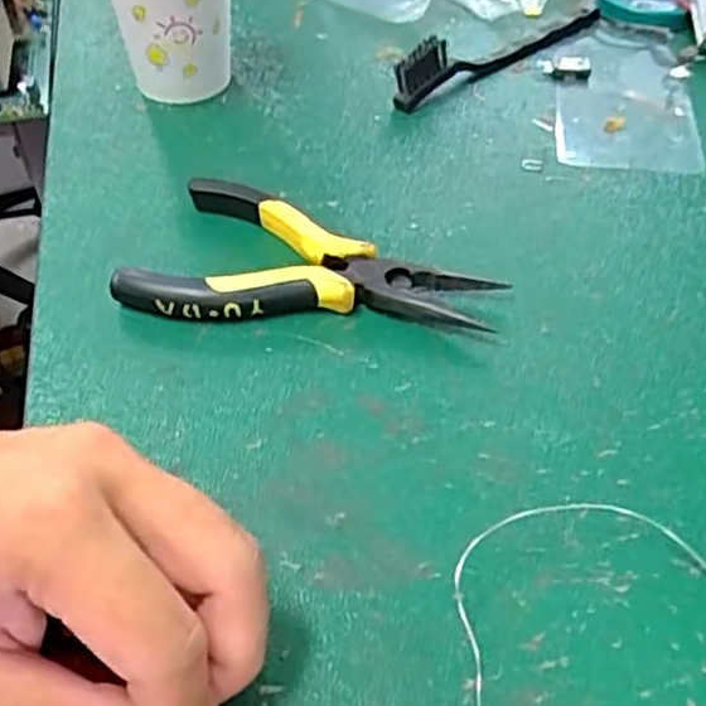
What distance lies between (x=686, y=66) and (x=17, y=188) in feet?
4.561

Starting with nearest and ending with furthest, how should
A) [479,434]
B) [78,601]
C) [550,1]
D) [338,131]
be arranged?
[78,601]
[479,434]
[338,131]
[550,1]

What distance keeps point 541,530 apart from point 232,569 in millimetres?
108

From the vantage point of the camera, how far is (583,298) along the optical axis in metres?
0.347

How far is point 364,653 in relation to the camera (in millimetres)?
243

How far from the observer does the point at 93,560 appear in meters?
0.184

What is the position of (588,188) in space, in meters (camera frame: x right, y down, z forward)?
(0.114, -0.080, 0.409)

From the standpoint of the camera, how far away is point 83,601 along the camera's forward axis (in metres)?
0.183

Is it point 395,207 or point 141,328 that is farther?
point 395,207

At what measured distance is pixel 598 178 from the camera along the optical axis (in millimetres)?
413

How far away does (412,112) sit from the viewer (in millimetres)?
455

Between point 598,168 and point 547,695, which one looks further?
point 598,168

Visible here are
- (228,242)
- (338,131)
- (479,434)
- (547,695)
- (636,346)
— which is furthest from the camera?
(338,131)

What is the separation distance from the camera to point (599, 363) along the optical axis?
12.68 inches

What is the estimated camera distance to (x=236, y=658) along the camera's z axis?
216 mm

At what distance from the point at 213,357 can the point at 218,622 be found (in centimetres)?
13.5

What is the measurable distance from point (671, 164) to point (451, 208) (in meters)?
0.117

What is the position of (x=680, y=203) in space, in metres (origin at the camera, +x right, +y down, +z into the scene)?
(0.152, -0.070, 0.395)

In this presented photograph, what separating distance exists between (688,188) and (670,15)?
0.178 metres

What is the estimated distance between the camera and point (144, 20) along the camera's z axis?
1.387 feet

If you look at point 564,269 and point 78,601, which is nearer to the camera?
point 78,601

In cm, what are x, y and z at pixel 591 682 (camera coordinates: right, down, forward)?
(6.6, 9.2, 23.7)

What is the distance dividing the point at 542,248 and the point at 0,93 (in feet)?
1.021
